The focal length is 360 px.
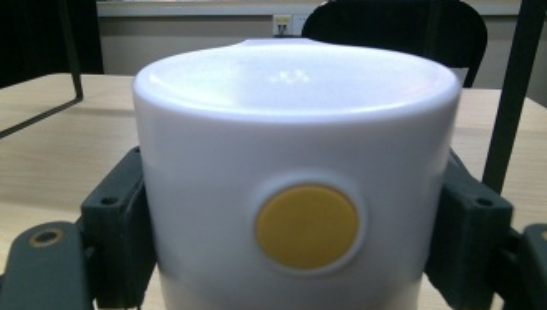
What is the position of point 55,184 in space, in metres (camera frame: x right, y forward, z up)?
(-0.179, 0.284, -0.025)

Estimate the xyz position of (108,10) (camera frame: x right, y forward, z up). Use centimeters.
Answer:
(-78.2, 162.2, 68.4)

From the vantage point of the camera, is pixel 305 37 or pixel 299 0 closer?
pixel 305 37

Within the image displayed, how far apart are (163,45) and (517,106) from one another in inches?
65.46

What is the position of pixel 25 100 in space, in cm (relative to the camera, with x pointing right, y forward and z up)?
(-37.0, 50.6, 8.1)

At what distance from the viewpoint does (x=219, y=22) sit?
1576 mm

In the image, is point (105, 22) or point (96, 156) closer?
point (96, 156)

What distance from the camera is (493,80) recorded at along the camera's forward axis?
1.514 m

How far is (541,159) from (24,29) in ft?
5.590

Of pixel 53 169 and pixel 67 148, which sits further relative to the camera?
pixel 67 148

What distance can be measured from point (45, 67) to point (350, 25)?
123.2 cm

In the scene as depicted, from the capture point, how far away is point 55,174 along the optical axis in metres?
0.299

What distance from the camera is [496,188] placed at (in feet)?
0.782

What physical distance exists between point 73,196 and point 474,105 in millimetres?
477

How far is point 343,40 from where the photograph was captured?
931mm

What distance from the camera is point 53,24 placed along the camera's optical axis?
1338 millimetres

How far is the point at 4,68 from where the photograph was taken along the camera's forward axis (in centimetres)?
135.9

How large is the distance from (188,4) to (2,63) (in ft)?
2.629

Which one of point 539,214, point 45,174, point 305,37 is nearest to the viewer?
point 539,214

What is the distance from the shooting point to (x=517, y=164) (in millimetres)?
325

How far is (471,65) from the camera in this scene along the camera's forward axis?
0.901 meters

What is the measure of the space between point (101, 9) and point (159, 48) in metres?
0.332

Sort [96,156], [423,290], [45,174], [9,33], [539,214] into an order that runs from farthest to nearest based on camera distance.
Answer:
1. [9,33]
2. [96,156]
3. [45,174]
4. [539,214]
5. [423,290]
